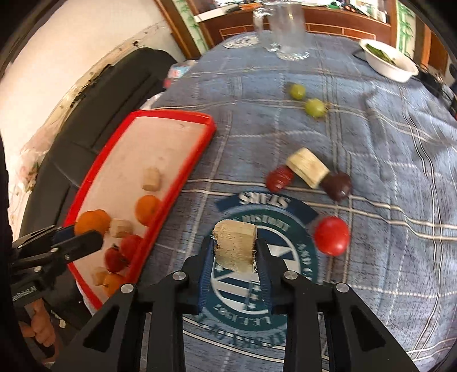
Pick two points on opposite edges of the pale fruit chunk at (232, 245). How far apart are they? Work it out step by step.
True span: about 3.6 cm
Edges: (231, 270), (235, 220)
Span in pixels = sqrt((235 - 231)^2 + (270 - 220)^2) = 50 px
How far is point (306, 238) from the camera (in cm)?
14.6
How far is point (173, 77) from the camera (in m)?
0.761
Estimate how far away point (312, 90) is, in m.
0.214
